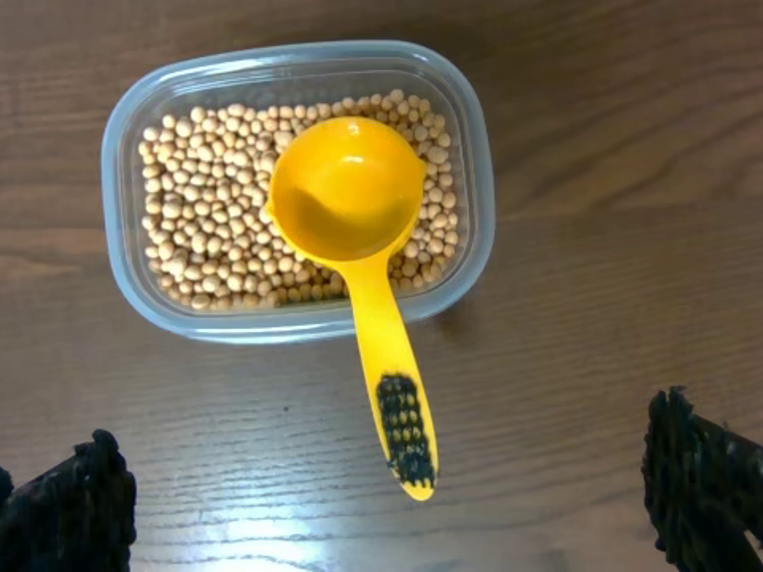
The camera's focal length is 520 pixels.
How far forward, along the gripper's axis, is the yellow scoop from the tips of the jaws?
~6 inches
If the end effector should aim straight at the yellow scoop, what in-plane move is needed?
0 inches to the left, 1 inch up
